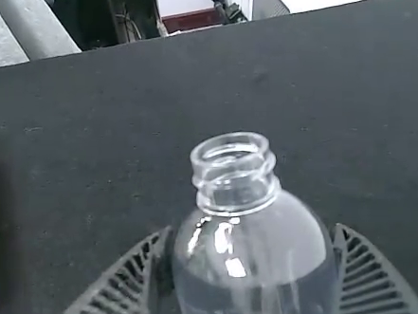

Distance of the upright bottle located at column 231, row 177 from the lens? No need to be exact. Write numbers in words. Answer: four inches
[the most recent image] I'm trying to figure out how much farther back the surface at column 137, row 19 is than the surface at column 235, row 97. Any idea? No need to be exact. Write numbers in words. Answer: forty-nine inches
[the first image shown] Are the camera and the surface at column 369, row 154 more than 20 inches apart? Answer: nope
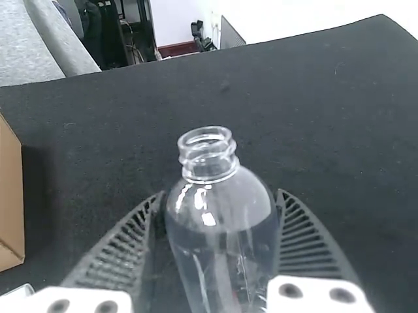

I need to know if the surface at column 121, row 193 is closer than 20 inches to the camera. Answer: yep
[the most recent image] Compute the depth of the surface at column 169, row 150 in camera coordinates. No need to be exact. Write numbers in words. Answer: twelve inches
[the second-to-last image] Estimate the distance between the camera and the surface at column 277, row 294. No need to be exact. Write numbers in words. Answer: four inches
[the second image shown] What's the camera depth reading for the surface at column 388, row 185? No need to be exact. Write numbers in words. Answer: eleven inches
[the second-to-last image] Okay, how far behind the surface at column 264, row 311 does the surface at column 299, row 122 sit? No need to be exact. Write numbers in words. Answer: nine inches
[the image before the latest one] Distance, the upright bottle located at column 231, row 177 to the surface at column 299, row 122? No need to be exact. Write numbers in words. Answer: nine inches
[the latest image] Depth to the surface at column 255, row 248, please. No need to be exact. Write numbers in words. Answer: four inches
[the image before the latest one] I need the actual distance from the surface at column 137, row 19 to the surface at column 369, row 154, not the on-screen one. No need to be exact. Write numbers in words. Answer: fifty-seven inches
